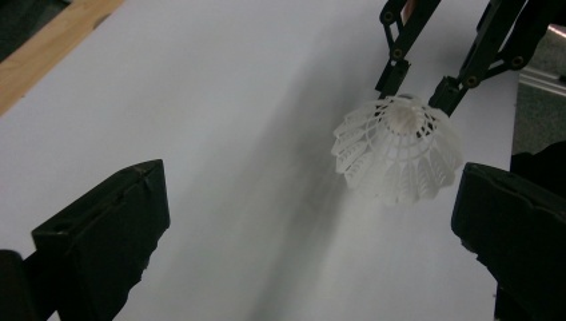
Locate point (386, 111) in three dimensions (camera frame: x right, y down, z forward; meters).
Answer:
(0.058, -0.027, 0.162)

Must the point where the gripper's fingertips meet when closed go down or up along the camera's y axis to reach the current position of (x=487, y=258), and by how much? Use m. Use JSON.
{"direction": "down", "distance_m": 0.019}

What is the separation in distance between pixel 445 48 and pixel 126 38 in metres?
0.393

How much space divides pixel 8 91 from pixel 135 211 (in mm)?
418

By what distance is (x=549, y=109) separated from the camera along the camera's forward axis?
1051mm

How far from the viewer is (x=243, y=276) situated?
0.770 ft

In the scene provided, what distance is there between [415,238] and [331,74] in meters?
0.194

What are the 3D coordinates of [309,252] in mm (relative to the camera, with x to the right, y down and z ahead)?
(22, 76, 243)

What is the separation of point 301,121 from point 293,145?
0.030m

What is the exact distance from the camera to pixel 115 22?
0.374m

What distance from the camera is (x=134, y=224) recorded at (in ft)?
0.237

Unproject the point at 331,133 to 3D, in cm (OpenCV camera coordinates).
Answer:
(4.9, -2.8, 29.5)

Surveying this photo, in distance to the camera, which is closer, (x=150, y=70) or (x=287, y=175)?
(x=287, y=175)

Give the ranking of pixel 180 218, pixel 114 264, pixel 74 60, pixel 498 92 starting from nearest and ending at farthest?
pixel 114 264
pixel 180 218
pixel 498 92
pixel 74 60

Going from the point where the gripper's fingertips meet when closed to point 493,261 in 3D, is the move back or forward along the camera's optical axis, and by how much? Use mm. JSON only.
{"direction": "back", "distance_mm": 38}

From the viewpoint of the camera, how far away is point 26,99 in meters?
0.320

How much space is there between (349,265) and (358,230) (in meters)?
0.031

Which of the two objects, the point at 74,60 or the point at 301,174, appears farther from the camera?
the point at 74,60

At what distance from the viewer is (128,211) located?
7.0 cm

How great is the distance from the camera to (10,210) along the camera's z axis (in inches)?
10.29

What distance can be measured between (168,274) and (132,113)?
0.576 feet

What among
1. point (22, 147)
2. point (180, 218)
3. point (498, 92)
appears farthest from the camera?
point (498, 92)

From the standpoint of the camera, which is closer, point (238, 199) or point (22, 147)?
point (238, 199)

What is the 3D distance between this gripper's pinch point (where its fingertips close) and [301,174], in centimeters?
16.1

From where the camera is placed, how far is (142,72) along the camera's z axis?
33.4cm

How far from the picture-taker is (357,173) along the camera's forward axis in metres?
0.175

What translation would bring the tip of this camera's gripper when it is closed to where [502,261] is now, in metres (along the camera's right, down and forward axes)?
(0.046, 0.018, -0.041)
